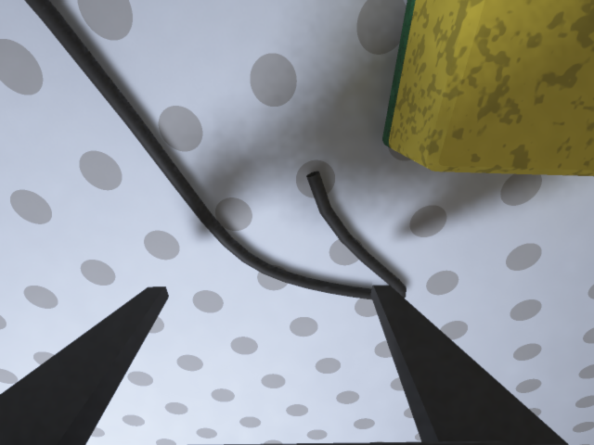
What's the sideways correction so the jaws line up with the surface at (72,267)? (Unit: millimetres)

left by 97 millimetres

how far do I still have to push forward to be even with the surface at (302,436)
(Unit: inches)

0.7 inches

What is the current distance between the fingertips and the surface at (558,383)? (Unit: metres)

0.213 metres

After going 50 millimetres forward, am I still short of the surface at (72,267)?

no

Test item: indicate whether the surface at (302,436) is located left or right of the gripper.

right

